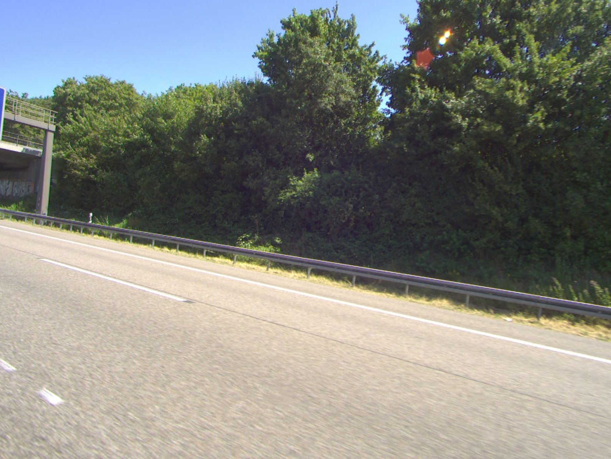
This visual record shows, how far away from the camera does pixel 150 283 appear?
902cm

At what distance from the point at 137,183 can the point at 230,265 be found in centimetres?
1607

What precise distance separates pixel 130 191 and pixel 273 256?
18.9 m

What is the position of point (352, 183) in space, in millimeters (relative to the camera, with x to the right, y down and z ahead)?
(2485, -2324, 19912)

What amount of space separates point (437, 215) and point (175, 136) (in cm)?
1989

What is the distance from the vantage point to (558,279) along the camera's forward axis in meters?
13.4

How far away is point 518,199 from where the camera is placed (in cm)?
1473

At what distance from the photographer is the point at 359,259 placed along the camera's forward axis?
56.1 feet

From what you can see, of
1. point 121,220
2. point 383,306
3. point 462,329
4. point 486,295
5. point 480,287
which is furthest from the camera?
point 121,220

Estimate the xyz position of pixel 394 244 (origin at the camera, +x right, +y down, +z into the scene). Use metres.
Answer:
(4.11, 0.66, 17.36)

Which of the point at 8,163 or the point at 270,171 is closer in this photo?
the point at 270,171

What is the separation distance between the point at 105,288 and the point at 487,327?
340 inches

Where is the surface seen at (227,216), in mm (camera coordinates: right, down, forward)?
(-4952, -763, 23949)

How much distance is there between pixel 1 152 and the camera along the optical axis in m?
40.6

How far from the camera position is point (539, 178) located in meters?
14.5

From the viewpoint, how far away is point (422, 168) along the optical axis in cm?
1736

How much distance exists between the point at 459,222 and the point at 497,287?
3494 millimetres

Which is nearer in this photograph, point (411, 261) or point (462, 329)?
point (462, 329)

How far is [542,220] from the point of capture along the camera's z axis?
14.8m

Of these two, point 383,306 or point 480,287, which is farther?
point 480,287

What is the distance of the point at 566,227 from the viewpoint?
47.4ft

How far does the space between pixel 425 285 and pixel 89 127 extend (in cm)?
3334

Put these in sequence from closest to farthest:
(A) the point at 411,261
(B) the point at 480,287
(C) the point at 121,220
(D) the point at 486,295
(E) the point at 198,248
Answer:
(D) the point at 486,295 → (B) the point at 480,287 → (A) the point at 411,261 → (E) the point at 198,248 → (C) the point at 121,220
